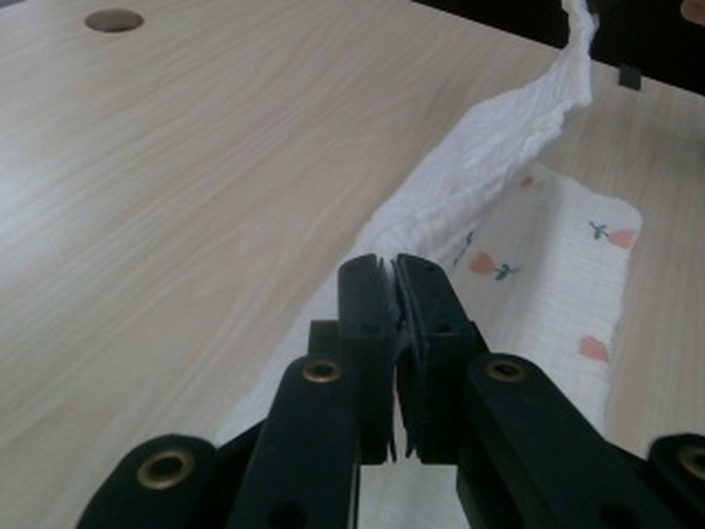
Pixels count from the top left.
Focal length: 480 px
How far is point (166, 276) from where the picture was taken? (Unit: centimetres) Round it. Don't use digits.
twenty-five centimetres
Please tell me whether point (494, 239) or point (236, 371) is farther from the camera.
point (494, 239)
distance camera point (602, 311)
(Unit: centimetres) Round it. Don't use digits.
twenty-seven centimetres
Let me know the depth of point (360, 358). (Unit: centimetres) Round it. Don't use digits.
eight centimetres
So how far away from us is point (534, 393) in this picture? (Unit: centimetres) Round it. Don't use digits.
seven centimetres
